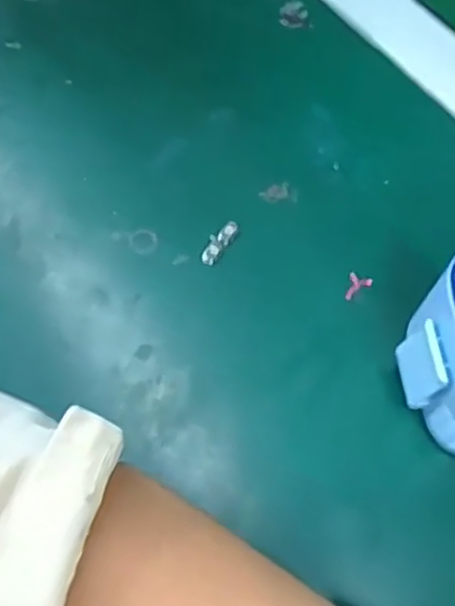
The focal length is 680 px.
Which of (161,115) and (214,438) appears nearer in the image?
(214,438)

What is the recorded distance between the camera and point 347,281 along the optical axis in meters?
0.341

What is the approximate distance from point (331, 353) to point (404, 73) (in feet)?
0.567

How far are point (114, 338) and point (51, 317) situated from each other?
0.033m

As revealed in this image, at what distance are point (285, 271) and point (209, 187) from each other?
62 millimetres

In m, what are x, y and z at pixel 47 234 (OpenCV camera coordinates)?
(-0.097, -0.038, 0.361)

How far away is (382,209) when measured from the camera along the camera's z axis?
1.161 ft

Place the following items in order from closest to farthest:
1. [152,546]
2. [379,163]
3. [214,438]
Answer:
[152,546] → [214,438] → [379,163]

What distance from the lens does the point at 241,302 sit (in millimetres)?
340

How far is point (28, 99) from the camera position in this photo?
384mm

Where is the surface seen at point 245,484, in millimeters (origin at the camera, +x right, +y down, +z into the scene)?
(8, 82, 318)

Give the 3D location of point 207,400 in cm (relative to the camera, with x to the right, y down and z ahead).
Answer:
(-0.9, 4.5, 32.7)

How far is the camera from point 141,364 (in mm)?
328

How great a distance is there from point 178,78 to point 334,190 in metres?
0.114

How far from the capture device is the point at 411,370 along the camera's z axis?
0.300 m

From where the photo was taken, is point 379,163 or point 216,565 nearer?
point 216,565

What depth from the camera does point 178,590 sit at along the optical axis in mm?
229

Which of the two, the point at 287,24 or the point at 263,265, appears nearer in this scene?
the point at 263,265

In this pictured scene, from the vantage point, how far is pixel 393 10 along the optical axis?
40.3cm

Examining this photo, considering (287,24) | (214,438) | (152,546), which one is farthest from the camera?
(287,24)

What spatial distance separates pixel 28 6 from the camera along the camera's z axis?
1.319 ft

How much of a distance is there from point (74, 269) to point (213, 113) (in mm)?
118
